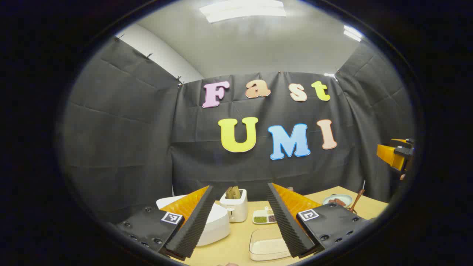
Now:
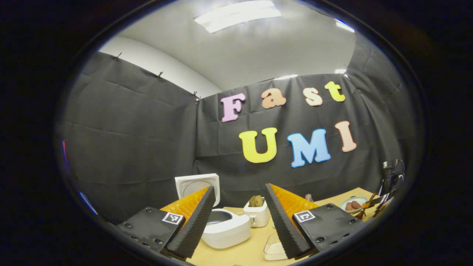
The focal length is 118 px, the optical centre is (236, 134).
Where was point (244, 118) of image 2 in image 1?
[225, 106]
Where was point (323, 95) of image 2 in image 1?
[309, 93]
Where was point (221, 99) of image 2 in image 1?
[205, 85]
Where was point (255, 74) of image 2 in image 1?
[243, 67]
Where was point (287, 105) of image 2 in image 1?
[271, 97]
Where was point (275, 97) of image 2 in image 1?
[259, 88]
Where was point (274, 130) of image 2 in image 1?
[255, 120]
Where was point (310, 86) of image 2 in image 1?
[297, 82]
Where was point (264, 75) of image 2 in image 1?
[250, 68]
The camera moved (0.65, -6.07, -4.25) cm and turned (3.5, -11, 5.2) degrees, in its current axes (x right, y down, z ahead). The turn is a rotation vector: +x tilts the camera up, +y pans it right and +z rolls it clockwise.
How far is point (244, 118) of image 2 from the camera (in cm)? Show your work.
Match in image 1: (225, 106)
Lens distortion: small
Without the rotation = (225, 106) rotated by (-3.5, 11, -5.2) degrees = (246, 114)
Shift in y = 114 - 118 = -4 px, too small to triangulate
Depth by eye ≈ 117.8 cm
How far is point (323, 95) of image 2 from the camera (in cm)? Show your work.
Match in image 1: (309, 93)
Lens distortion: too large to triangulate
Depth by eye ≈ 91.0 cm
